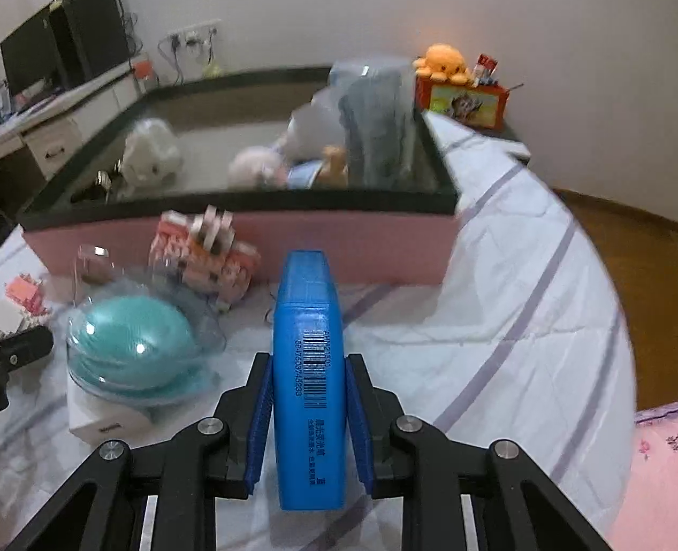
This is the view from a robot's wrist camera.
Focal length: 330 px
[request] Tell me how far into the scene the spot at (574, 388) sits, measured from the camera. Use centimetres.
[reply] 12.4 centimetres from the camera.
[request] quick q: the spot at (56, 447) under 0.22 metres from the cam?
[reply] yes
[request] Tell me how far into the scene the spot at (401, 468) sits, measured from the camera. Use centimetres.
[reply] About 6.5 centimetres.
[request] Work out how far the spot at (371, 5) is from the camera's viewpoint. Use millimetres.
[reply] Maybe 885 millimetres.
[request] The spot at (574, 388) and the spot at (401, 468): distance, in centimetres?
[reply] Roughly 11.8 centimetres.
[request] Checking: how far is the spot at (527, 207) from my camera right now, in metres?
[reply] Maybe 0.214 metres.
